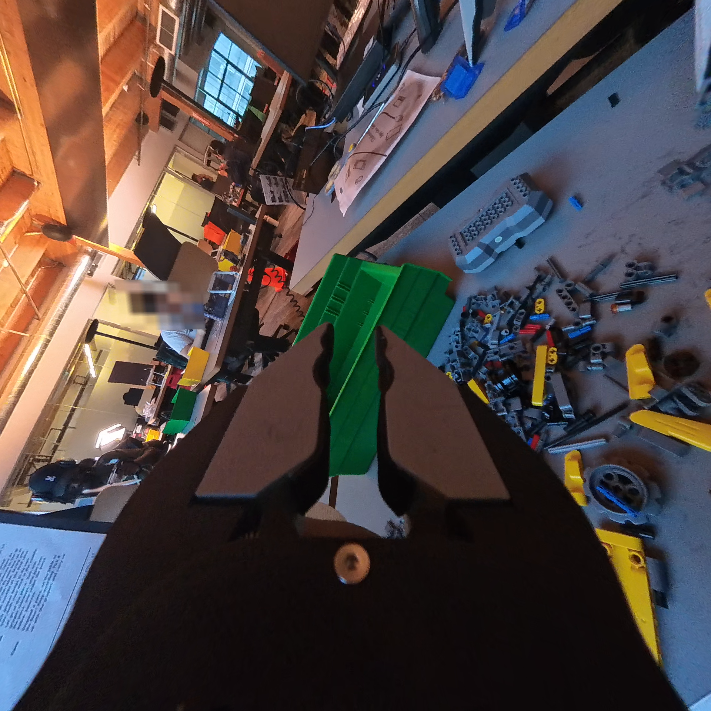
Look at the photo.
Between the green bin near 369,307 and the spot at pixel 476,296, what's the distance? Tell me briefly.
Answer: From the green bin near 369,307 to the spot at pixel 476,296 it is 223mm.
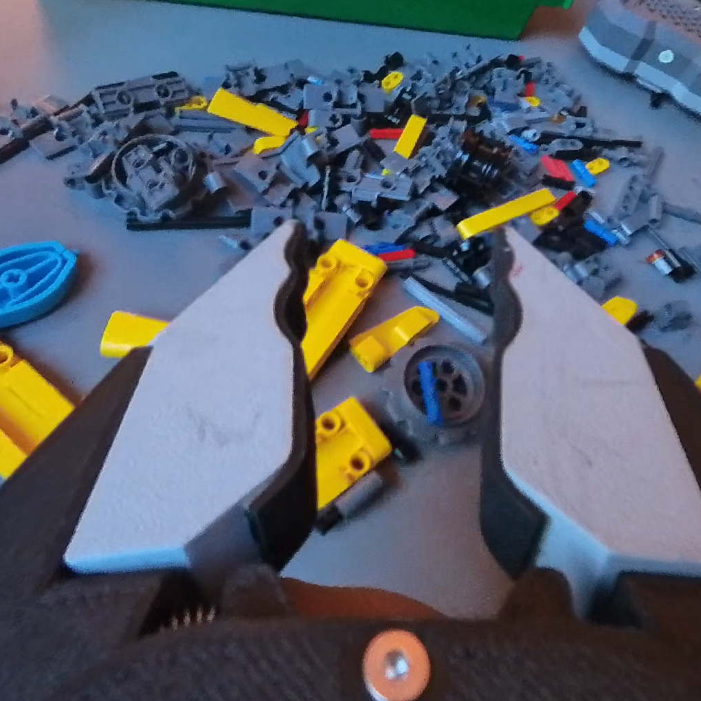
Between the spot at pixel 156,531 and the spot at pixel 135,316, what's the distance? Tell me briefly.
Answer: From the spot at pixel 156,531 to the spot at pixel 135,316 it is 140mm.
